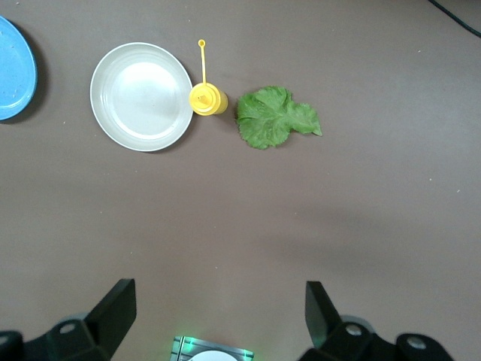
1. the yellow squeeze bottle at (207, 101) or the leaf at (267, 113) closer to fingers
the yellow squeeze bottle
